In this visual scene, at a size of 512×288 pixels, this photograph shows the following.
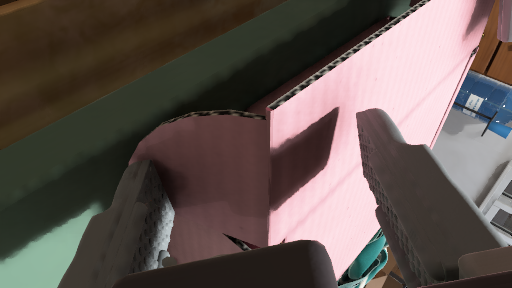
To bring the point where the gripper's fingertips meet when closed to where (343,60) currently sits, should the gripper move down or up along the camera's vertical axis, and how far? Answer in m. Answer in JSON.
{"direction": "up", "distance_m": 0.037}

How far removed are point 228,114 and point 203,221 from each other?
0.202ft

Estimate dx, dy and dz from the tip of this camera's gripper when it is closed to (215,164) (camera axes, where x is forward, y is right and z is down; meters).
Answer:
(-0.016, -0.016, -0.001)

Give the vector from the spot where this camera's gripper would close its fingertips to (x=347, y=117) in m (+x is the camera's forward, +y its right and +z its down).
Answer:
(0.005, 0.036, -0.019)

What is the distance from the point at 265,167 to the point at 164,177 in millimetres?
48

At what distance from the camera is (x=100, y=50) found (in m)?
0.378

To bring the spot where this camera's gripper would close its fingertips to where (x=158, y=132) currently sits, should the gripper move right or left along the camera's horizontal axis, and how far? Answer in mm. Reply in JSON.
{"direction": "left", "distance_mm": 36}

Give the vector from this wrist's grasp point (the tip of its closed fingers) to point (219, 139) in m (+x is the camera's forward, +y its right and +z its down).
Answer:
(-0.025, -0.013, -0.010)

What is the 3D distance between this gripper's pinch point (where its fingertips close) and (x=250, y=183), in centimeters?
1.9

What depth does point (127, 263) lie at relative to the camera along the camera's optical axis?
0.110 m

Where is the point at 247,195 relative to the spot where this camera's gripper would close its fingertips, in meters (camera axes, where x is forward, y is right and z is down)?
(-0.013, -0.004, 0.010)

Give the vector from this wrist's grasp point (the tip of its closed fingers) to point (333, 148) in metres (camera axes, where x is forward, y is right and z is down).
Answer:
(0.008, 0.031, -0.007)

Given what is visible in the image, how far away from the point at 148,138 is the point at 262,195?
4.7cm

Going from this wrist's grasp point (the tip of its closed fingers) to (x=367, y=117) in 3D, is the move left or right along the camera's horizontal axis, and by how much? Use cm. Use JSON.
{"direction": "right", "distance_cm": 3.8}

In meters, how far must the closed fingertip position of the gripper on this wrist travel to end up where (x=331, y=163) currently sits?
0.034

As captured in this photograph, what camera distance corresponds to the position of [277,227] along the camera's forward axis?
0.519ft

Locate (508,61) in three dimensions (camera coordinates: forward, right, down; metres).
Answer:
(2.065, 1.291, -0.422)

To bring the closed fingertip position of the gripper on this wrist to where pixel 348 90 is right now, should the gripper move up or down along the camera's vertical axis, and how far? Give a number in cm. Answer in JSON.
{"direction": "up", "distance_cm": 2.9}

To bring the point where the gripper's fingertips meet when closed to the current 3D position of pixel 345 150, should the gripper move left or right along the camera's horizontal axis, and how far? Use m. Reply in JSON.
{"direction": "right", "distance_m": 0.038}

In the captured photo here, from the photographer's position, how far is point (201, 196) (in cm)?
15.7
